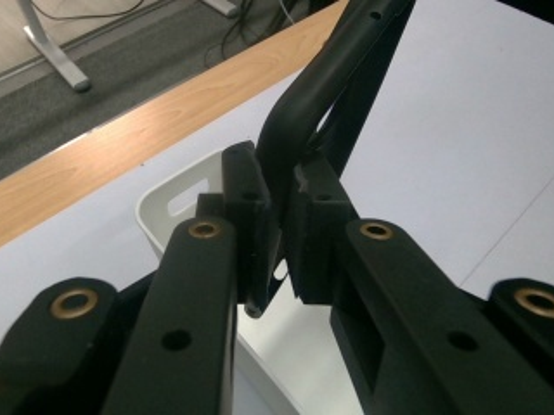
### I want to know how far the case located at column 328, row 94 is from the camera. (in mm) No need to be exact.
Close to 102 mm.

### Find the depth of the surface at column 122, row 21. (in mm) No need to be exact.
Approximately 1751 mm.

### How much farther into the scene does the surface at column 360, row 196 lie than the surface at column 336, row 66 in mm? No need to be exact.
by 286 mm

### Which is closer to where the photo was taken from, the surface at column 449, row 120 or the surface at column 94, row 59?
Closer: the surface at column 449, row 120

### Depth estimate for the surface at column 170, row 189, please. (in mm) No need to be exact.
Roughly 273 mm from the viewpoint.

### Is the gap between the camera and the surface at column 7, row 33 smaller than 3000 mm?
Yes.

